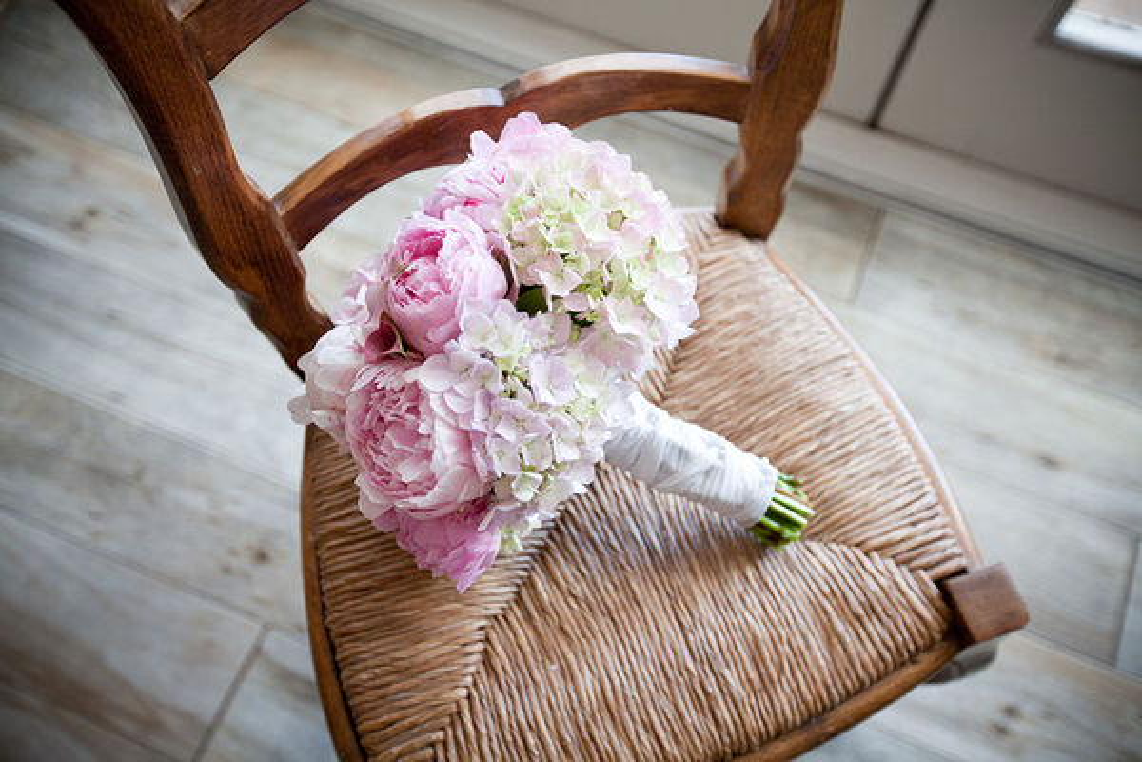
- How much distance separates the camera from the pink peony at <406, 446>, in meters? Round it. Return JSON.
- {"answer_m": 0.53}
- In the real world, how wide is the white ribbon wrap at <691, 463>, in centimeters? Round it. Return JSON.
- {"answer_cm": 4}
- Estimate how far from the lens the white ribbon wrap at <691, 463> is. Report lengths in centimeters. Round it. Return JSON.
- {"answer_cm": 66}
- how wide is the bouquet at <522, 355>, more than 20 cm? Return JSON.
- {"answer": true}
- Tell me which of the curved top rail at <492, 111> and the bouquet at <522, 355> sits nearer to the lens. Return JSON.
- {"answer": "bouquet"}
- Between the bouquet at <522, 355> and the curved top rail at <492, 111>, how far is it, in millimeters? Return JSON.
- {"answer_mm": 188}
